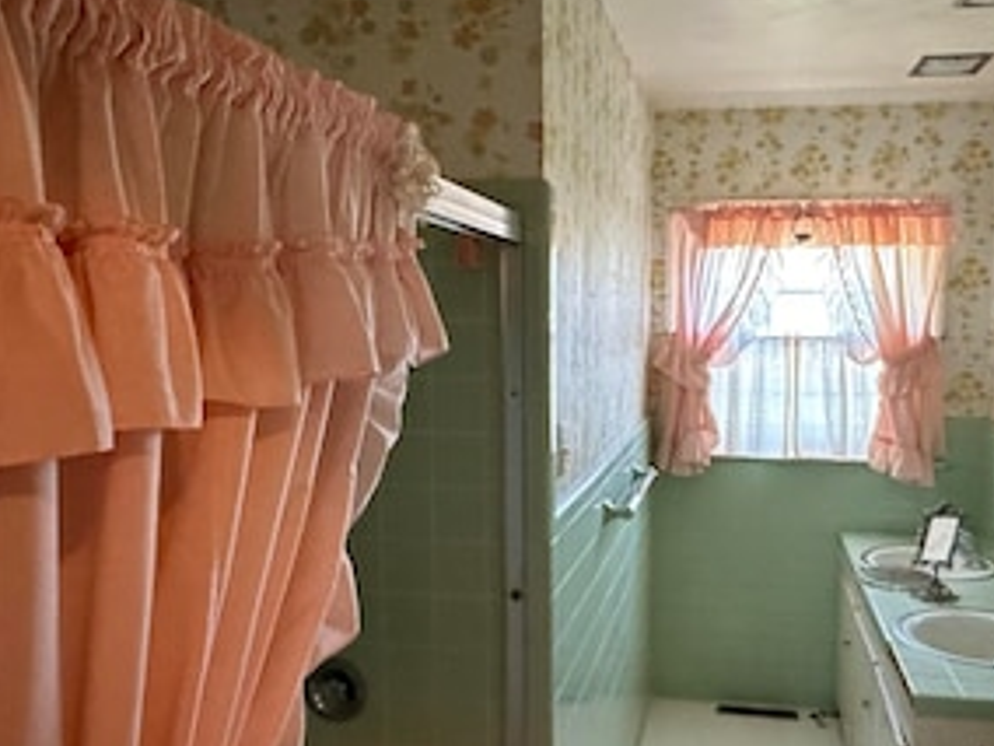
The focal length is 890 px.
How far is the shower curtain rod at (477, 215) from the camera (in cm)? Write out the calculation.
Edge pixels: (427, 200), (521, 237)
True size ≈ 16.2 cm
Apparent size = sqrt((521 - 427)^2 + (237 - 200)^2) = 101 px
Depth = focal length * true size / apparent size = 890 * 16.2 / 101 = 142.8 cm
